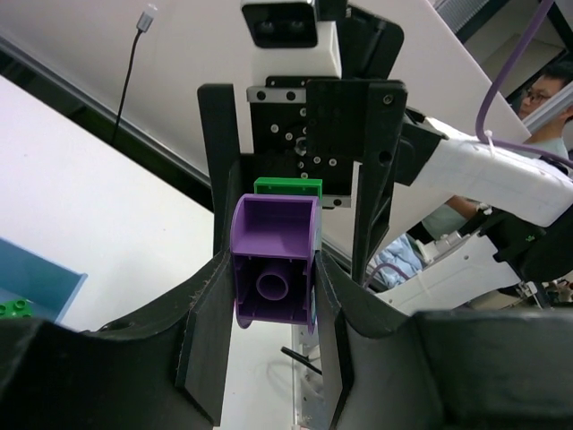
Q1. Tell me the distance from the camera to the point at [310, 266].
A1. ~13.1cm

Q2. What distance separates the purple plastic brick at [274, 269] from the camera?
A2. ~13.6cm

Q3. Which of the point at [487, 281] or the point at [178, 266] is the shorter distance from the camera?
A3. the point at [487, 281]

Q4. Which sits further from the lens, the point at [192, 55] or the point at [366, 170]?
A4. the point at [192, 55]

